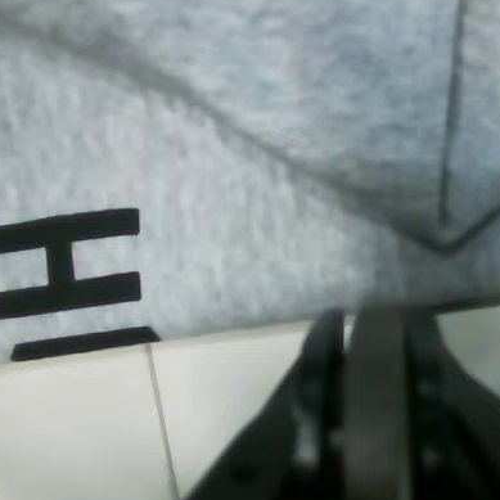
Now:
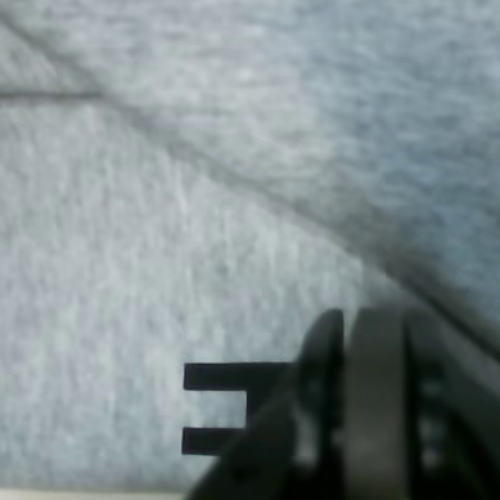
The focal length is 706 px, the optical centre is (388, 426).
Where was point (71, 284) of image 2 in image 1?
out of view
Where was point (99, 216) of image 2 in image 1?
out of view
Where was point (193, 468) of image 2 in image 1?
[7, 332]
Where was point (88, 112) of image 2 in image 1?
out of view
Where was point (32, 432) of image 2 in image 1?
out of view
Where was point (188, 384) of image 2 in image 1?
out of view
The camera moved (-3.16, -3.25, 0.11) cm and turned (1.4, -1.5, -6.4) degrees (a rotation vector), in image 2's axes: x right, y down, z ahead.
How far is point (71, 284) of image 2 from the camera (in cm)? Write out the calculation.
In image 1: out of view, so can't triangulate
Depth ≈ 14.5 cm
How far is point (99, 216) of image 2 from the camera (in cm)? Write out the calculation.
In image 1: out of view, so can't triangulate
Depth ≈ 14.3 cm
